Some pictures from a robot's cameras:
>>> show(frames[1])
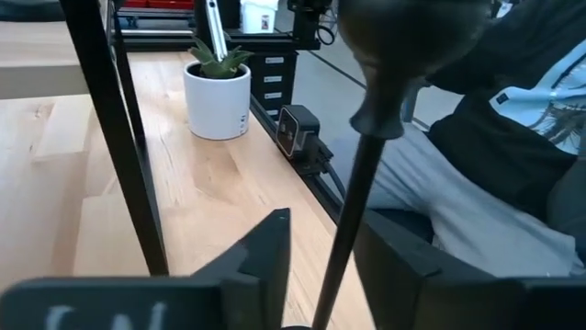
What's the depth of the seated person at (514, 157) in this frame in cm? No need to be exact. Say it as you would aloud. Fifty-three centimetres.
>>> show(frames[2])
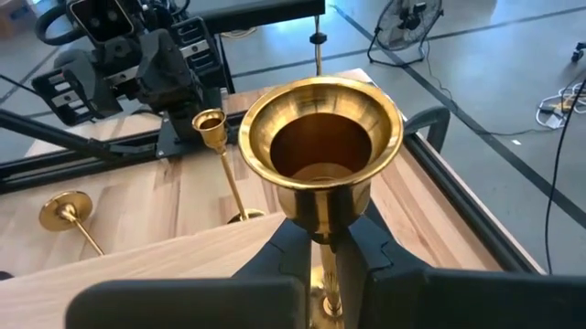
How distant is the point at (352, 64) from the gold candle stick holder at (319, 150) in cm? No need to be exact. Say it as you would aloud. Two hundred seventy-five centimetres.
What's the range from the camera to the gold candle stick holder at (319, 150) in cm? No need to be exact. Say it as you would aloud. Ten centimetres.
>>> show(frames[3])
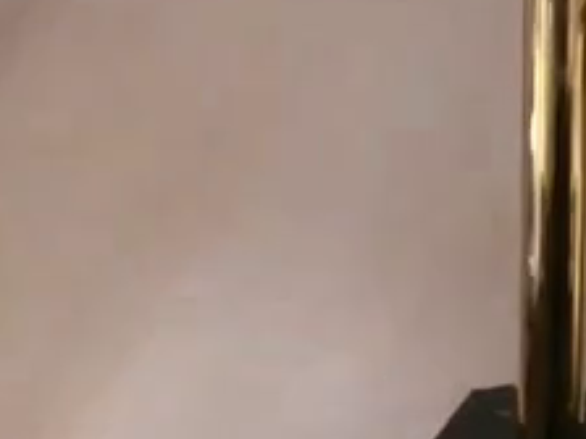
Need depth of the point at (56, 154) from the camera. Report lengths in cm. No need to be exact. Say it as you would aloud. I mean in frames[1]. Thirty centimetres.
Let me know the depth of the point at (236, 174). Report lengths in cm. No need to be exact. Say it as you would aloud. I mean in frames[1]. Thirty-one centimetres.
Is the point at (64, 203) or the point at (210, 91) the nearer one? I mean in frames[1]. The point at (64, 203).
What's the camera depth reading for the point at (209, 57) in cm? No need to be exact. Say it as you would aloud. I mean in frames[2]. Thirty-four centimetres.
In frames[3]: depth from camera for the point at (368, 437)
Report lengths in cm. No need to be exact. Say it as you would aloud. Thirteen centimetres.
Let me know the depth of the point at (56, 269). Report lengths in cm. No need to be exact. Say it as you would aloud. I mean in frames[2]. Twenty-four centimetres.
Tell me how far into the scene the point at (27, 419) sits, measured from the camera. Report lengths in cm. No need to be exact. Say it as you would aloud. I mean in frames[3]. Fourteen centimetres.
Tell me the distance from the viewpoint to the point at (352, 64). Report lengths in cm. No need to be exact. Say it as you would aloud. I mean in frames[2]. Two hundred sixty-four centimetres.
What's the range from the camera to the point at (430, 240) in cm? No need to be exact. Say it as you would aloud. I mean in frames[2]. Thirty-eight centimetres.
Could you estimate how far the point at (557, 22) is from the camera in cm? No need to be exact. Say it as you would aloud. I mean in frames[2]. Two hundred seventy-six centimetres.
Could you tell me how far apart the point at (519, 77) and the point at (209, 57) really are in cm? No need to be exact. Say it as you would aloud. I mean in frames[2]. Two hundred sixty-six centimetres.
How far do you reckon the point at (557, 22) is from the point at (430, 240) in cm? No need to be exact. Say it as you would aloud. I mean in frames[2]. Three hundred sixty-two centimetres.
